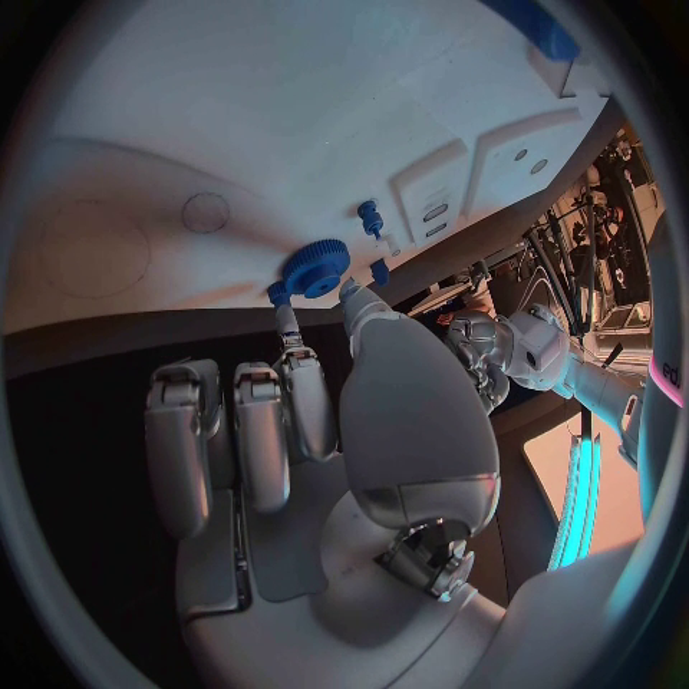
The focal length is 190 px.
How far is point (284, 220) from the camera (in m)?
0.101
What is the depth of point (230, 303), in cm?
15.7
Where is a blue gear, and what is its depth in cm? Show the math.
Location: (316, 269)
Edges: (284, 280), (350, 258)
Size in pixels = sqrt((350 - 284)^2 + (280 - 258)^2) = 70 px
True size: about 5.6 cm
Distance = focal length * true size / size in pixels = 190 * 5.6 / 70 = 15.2 cm
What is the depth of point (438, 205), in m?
0.132
